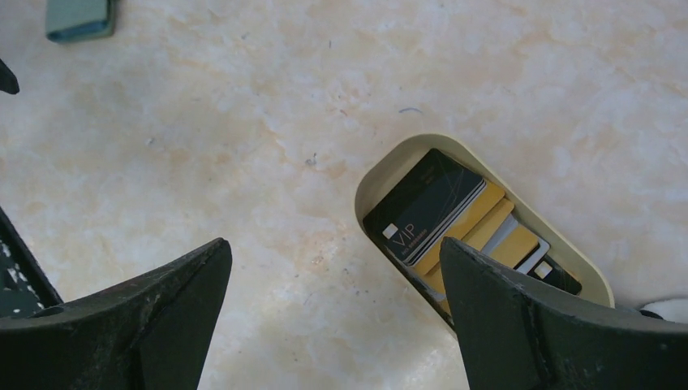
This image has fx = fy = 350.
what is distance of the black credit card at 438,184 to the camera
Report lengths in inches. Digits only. 10.7
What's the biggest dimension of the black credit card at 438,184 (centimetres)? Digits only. 8.8
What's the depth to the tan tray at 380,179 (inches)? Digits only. 11.2
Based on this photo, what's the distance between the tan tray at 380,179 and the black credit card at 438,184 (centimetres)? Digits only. 4.5
